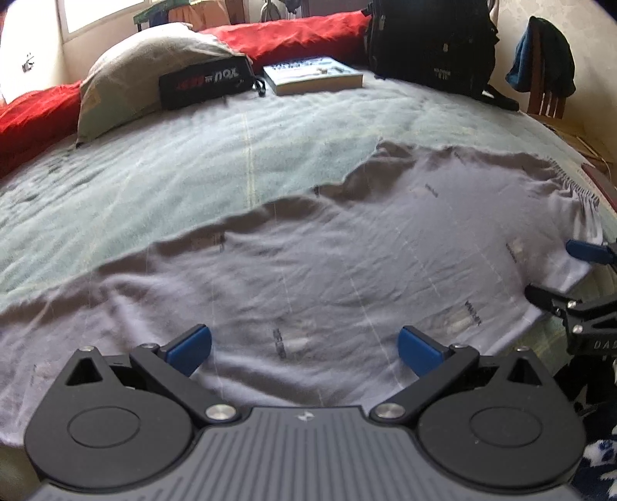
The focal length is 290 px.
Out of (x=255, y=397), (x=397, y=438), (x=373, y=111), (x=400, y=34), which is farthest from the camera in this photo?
(x=400, y=34)

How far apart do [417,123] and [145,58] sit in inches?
24.48

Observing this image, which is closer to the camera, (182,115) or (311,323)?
(311,323)

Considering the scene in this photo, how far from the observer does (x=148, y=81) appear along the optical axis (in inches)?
18.87

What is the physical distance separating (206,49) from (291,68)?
0.214m

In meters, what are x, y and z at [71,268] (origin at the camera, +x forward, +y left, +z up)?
(0.200, 0.215, -0.008)

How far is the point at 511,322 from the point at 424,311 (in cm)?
6.8

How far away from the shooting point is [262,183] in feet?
0.862

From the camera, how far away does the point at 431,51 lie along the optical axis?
0.523 m

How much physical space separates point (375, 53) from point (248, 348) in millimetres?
768

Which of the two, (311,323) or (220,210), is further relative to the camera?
(220,210)

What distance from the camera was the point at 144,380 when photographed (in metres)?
0.079

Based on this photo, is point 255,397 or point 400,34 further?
point 400,34

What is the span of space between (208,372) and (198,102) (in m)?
0.568

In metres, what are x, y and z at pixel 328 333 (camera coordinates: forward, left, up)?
(0.156, -0.013, -0.040)

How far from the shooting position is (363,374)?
14.0 cm

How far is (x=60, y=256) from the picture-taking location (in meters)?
0.211

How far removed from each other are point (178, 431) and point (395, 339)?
12.9 centimetres

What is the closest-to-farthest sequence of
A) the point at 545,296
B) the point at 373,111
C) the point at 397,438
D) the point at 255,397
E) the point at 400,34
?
the point at 397,438, the point at 255,397, the point at 545,296, the point at 373,111, the point at 400,34

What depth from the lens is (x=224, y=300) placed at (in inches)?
6.66

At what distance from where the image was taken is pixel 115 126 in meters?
0.486

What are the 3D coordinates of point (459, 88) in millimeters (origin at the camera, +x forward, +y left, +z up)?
(544, -382, 428)

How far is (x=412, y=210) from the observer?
0.735 feet
